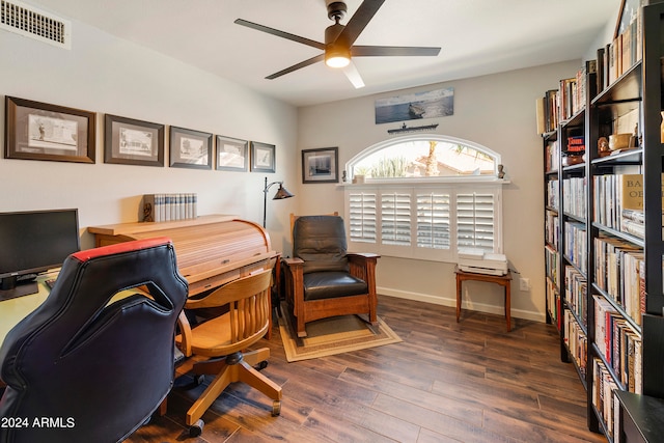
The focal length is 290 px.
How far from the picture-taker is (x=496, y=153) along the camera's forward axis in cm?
311

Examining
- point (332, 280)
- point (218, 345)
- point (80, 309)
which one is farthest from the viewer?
point (332, 280)

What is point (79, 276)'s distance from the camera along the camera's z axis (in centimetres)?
82

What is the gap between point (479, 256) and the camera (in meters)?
2.87

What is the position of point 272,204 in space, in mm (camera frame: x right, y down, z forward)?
(-785, -218, 3865)

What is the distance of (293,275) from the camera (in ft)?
8.84

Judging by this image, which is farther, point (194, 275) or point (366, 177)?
point (366, 177)

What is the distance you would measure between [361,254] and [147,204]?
1971 mm

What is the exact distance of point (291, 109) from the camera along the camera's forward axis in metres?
4.11

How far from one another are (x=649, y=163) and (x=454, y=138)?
234 centimetres

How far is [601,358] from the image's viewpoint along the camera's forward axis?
153 centimetres

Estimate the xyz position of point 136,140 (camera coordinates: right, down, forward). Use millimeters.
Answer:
(-1600, -662, 2402)

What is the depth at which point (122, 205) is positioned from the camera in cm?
234

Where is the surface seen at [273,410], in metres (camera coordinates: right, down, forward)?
(-0.35, 1.14, 1.77)

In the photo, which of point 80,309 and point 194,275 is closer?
point 80,309

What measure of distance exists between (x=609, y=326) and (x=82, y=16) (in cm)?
361

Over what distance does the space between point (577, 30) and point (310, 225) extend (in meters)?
2.83

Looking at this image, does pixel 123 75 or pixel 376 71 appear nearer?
pixel 123 75

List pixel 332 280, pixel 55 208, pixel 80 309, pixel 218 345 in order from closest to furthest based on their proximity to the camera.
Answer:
1. pixel 80 309
2. pixel 218 345
3. pixel 55 208
4. pixel 332 280

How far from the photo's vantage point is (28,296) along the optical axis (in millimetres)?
1557

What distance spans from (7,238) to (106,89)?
1.25 m

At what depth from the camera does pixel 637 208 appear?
117 cm

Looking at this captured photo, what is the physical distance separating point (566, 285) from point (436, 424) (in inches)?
57.9
